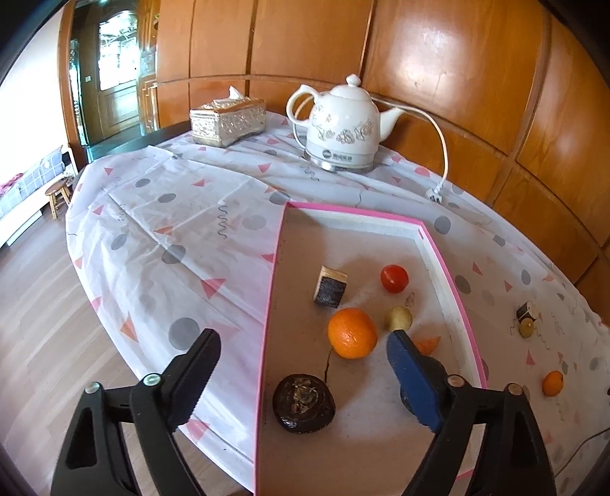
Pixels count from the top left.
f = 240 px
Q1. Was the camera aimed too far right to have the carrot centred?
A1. no

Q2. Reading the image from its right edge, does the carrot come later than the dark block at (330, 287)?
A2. no

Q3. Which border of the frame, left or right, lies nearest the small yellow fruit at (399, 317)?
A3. right

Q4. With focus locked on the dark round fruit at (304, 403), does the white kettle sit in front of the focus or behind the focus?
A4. behind the focus

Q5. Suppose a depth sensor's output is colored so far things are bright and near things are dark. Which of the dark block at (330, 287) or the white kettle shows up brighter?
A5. the white kettle

